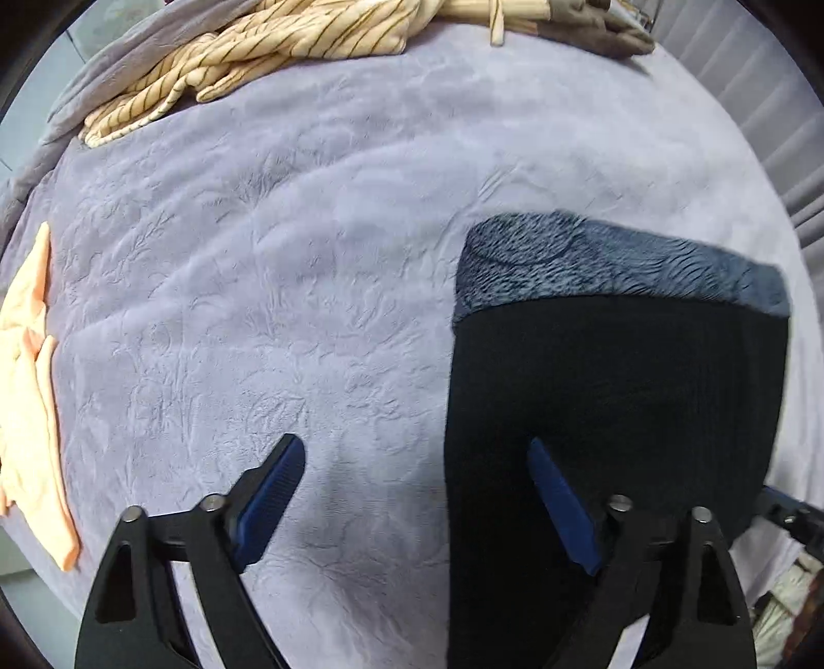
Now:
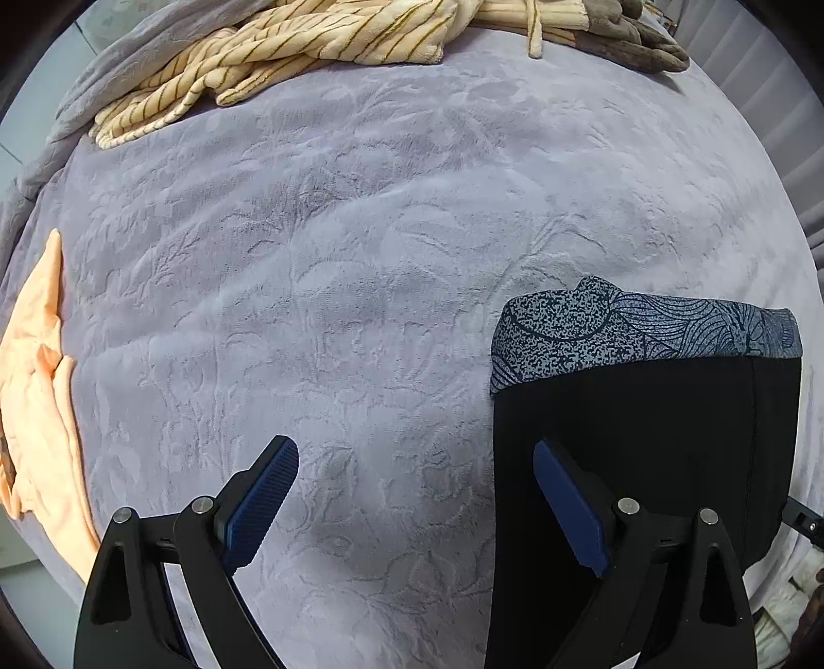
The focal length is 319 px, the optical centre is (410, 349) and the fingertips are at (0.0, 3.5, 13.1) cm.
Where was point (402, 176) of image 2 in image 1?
[358, 147]
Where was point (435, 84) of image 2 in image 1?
[395, 71]
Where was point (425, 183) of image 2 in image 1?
[378, 150]
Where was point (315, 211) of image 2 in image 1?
[278, 183]
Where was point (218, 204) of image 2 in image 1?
[191, 183]
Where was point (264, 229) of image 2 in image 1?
[231, 201]
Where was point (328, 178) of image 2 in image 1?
[290, 153]
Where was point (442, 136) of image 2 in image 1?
[396, 112]
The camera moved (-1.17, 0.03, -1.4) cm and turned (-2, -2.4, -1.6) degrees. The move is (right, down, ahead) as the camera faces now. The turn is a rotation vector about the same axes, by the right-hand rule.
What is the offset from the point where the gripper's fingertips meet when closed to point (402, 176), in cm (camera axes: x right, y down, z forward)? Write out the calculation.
Match in image 1: (358, 147)
Lens distortion: too large to triangulate
Estimated depth ≈ 17.3 cm
Right of the camera ≈ -0.5 cm
Down from the camera ≈ -10.5 cm
From the fingertips = (right, down, depth) - fingertips = (-0.5, -10.5, 17.3) - (0.0, 3.5, 13.1) = (-0.5, -14.0, 4.2) cm
Between the fingers? no
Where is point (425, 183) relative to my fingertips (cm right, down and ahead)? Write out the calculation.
Match in image 1: (378, 150)
Lens distortion: too large to triangulate
Estimated depth ≈ 17.1 cm
Right of the camera ≈ 0.9 cm
Down from the camera ≈ -9.9 cm
From the fingertips = (right, down, depth) - fingertips = (0.9, -9.9, 17.1) - (0.0, 3.5, 13.1) = (0.9, -13.4, 4.0) cm
Between the fingers? no
